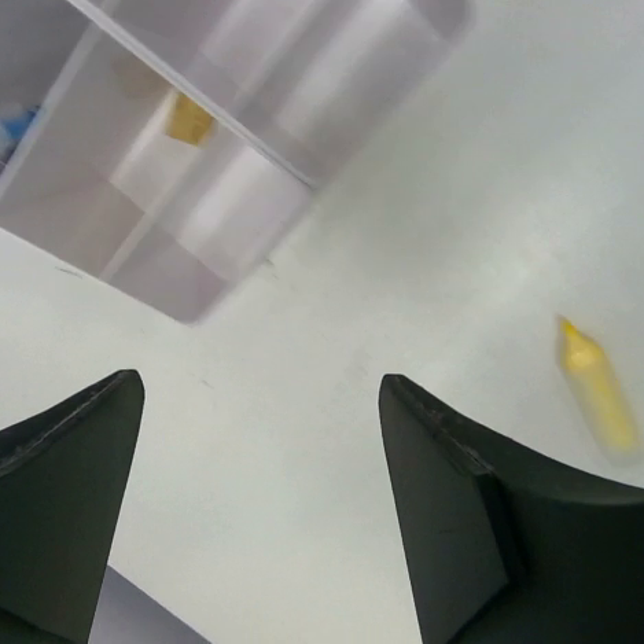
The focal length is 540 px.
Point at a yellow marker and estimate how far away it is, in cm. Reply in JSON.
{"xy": [585, 365], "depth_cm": 31.2}
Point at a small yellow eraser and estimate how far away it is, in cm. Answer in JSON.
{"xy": [190, 125], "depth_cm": 29.8}
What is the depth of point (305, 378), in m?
0.350
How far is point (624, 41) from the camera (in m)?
0.257
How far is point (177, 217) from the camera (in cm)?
32.2
